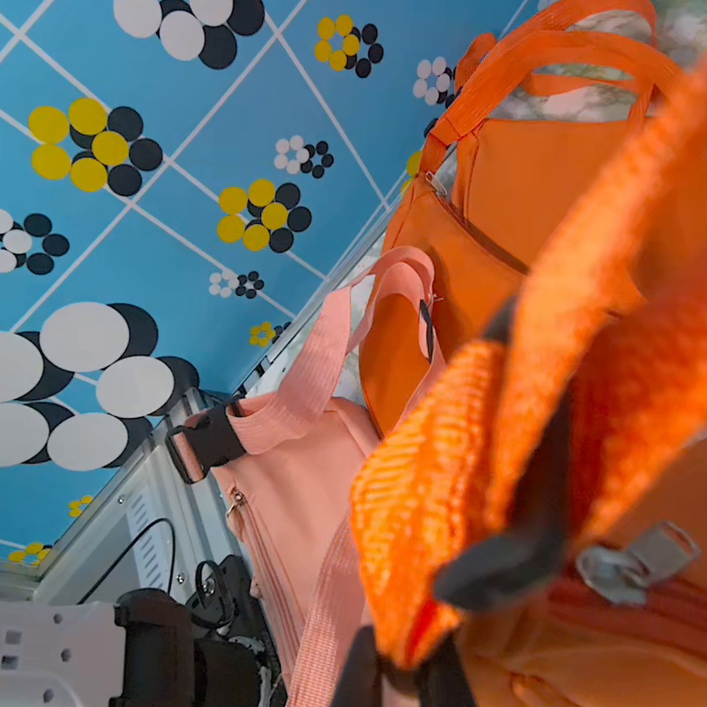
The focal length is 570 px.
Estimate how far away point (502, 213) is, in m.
0.479
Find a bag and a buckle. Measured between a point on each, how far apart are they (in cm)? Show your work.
Bag: pixel (284, 447), depth ≈ 44.6 cm
Buckle: pixel (216, 447), depth ≈ 42.7 cm
Offset in the image plane ≈ 4.8 cm
Depth offset = 44.6 - 42.7 = 1.9 cm
Distance = √(offset in the image plane² + depth offset²) = √(4.8² + 1.9²) = 5.2 cm
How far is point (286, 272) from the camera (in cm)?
64.7
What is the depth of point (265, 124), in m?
0.557
